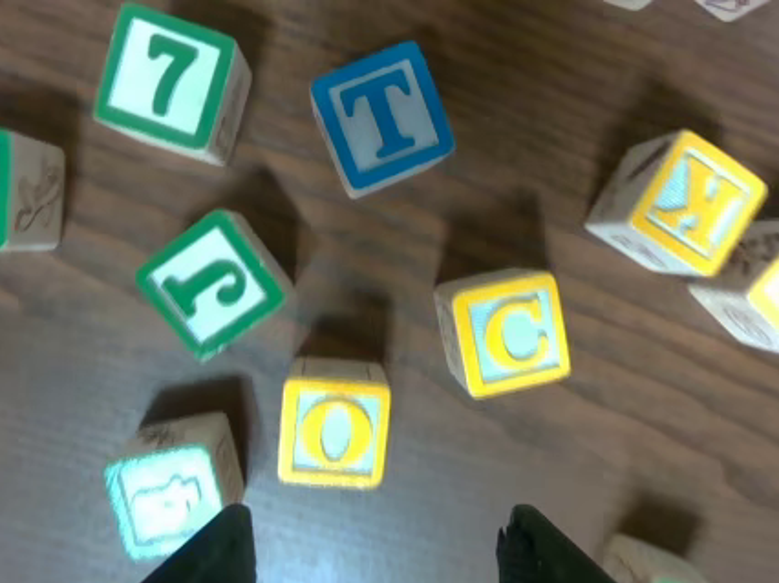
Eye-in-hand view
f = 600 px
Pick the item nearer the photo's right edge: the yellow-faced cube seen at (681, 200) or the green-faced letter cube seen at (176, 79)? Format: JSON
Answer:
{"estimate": "the yellow-faced cube"}
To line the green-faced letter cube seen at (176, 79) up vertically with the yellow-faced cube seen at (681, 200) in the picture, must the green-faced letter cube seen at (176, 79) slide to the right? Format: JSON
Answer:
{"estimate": "yes"}
